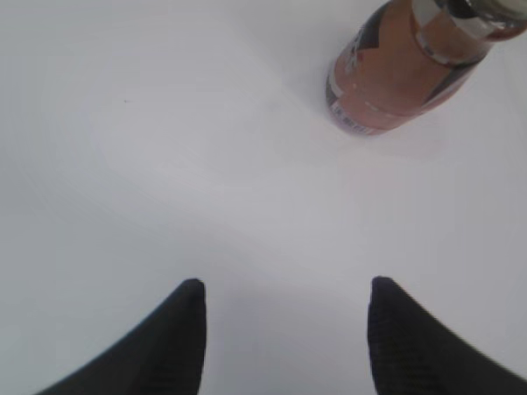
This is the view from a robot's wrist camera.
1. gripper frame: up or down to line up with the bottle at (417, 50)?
up
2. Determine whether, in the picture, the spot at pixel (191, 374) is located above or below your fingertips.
below
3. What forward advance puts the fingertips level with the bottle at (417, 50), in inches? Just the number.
3.4
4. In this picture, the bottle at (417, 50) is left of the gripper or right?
right
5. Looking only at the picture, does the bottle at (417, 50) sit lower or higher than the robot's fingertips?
higher
